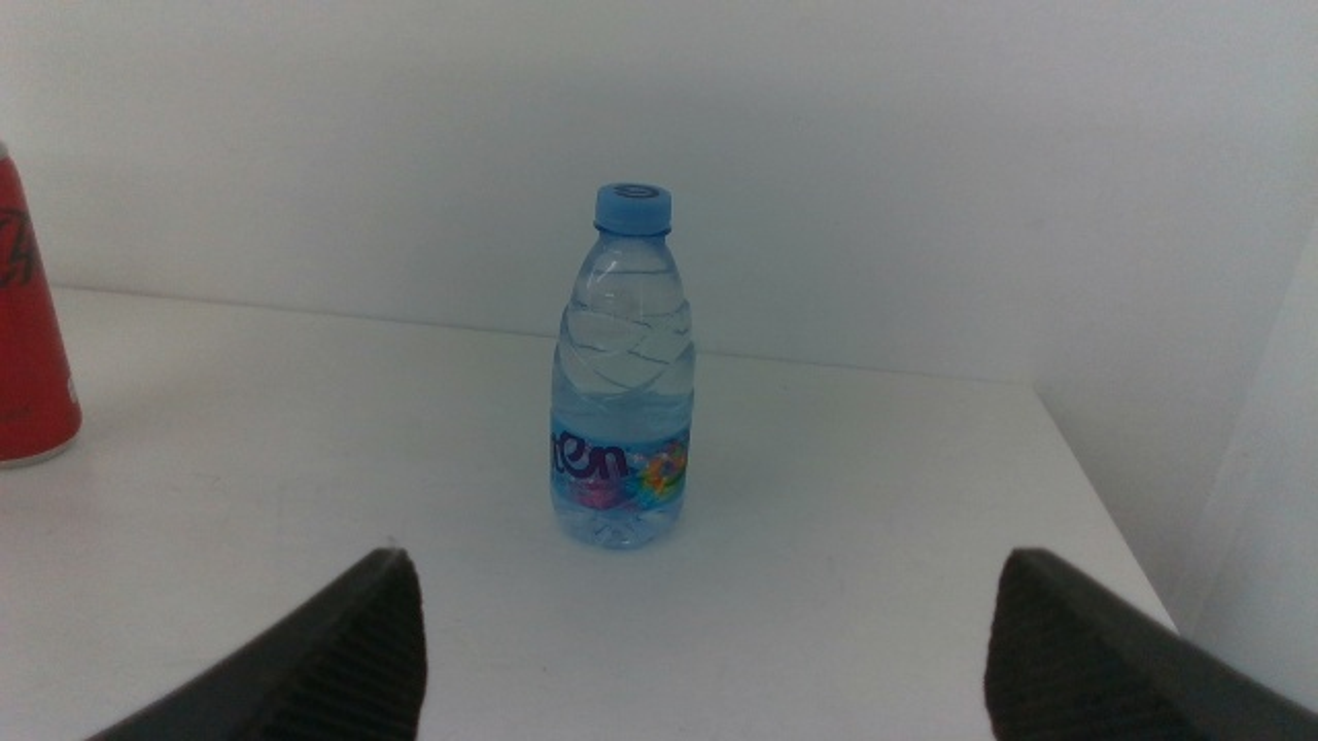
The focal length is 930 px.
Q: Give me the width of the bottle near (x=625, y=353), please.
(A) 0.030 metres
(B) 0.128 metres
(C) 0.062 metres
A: C
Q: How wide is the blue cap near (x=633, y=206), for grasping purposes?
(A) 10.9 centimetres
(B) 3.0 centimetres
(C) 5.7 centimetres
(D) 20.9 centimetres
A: B
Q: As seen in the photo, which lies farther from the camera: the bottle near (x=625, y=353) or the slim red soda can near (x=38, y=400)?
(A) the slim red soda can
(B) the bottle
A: A
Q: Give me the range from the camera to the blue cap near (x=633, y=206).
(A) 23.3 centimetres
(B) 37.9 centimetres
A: B
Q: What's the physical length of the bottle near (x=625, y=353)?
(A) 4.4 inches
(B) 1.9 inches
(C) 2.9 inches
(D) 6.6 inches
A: D
